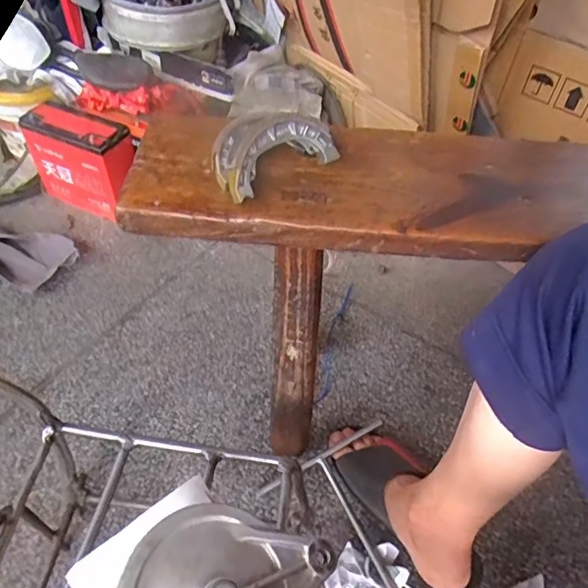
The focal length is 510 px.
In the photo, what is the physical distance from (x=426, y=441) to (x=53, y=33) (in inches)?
42.75

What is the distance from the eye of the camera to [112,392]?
2.467 feet

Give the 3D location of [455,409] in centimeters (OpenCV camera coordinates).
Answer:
(24.1, 17.2, 76.4)

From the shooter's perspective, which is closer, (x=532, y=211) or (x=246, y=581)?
(x=246, y=581)

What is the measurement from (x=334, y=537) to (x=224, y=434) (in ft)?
0.65

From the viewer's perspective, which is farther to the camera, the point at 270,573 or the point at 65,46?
the point at 65,46

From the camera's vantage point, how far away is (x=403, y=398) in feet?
2.54

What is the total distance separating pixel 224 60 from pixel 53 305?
1.836 ft

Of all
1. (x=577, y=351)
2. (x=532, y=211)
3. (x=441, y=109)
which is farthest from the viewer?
(x=441, y=109)

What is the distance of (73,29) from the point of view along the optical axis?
1.04 meters

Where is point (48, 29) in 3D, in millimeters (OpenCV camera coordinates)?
(-512, -552, 1070)

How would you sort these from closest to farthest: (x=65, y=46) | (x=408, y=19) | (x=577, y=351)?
1. (x=577, y=351)
2. (x=408, y=19)
3. (x=65, y=46)

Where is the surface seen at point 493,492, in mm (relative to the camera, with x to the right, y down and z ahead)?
(180, 180, 463)

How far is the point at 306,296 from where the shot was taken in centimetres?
47.6

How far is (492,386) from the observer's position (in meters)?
0.42

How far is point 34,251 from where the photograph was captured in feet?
3.08

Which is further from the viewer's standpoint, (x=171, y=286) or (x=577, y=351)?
(x=171, y=286)

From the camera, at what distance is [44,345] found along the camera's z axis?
2.663 feet

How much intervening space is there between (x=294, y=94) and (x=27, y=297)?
1.946 feet

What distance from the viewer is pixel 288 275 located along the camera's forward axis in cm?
45.9

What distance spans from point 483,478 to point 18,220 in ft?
3.15

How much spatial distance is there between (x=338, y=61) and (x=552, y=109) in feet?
1.22

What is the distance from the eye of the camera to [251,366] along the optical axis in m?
0.80
